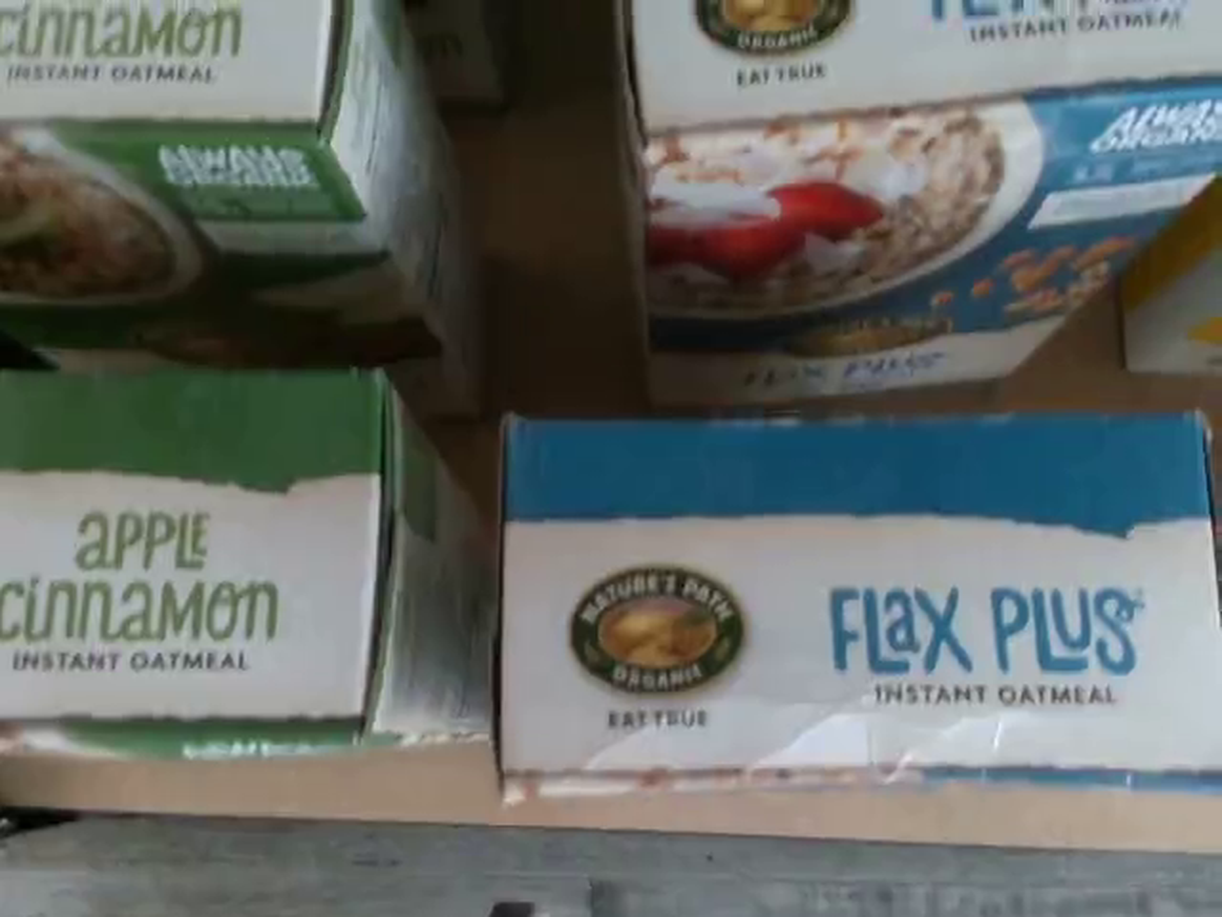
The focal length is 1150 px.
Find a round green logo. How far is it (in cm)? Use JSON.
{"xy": [655, 629], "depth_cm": 19.4}
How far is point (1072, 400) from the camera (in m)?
0.413
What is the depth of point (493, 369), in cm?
41.6
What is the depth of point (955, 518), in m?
0.198
